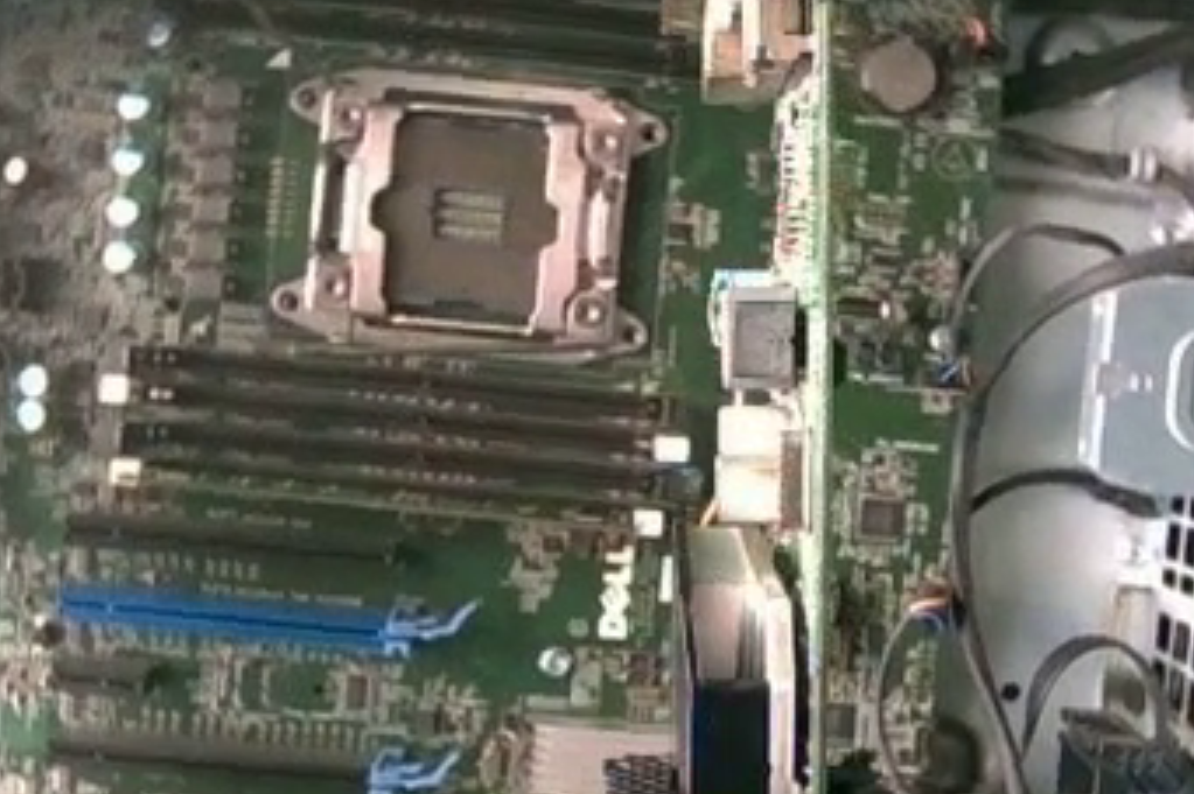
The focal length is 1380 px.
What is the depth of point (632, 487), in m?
0.380
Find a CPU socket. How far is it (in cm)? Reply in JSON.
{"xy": [463, 194], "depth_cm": 37.9}
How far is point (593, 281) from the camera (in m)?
0.378
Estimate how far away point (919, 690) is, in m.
0.389
